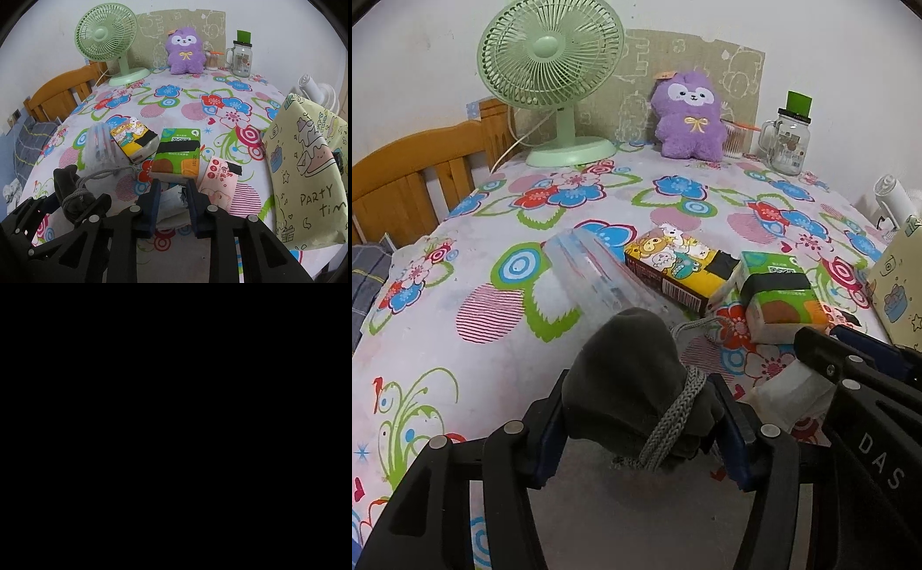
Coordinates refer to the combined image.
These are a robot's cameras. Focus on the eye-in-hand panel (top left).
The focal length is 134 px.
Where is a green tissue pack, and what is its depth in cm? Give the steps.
Position in the image: (177, 155)
Edges: (156, 154), (199, 156)
Size in the image = √((199 − 156)² + (156 − 154)²) = 43 px
True size ≈ 5.1 cm
Distance from the camera = focal length × true size / size in the image = 134 × 5.1 / 43 = 15.9 cm
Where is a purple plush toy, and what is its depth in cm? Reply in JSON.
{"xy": [185, 51], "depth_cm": 37.4}
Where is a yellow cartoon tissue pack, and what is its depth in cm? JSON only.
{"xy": [132, 137], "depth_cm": 18.2}
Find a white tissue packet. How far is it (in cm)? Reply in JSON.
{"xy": [172, 202], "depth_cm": 10.7}
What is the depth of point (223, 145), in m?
0.19
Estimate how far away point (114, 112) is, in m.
0.29
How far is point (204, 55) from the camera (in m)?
0.40
